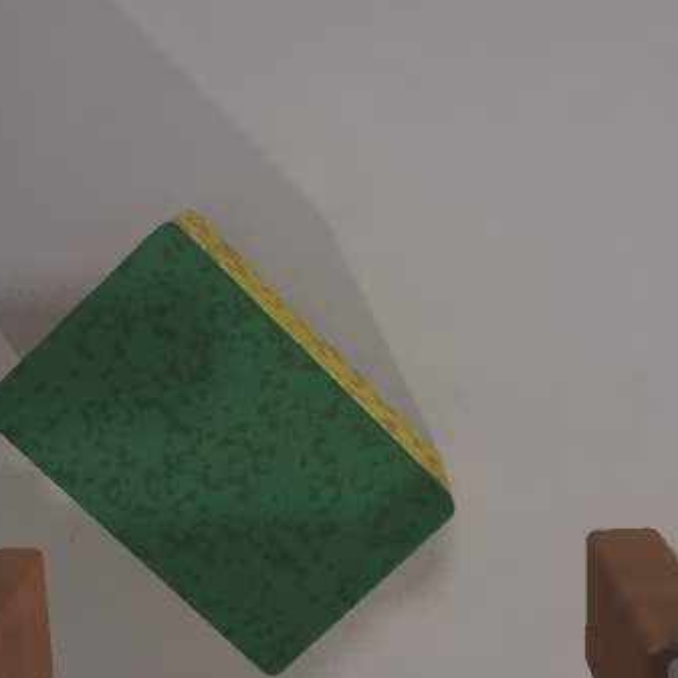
Prompt: How far does the TCP still need to travel forward to reach the level of the sponge at 224,442?
Response: 7.1cm.

Prompt: What 3D move, in the hand's own frame, puts the fingertips on the surface at 281,99?
Response: Left: 1.4cm, up: 7.4cm and forward: 10.4cm.

Prompt: how far left or right do the fingers have to go to be in line with the sponge at 224,442
Response: Left: 2.5cm.

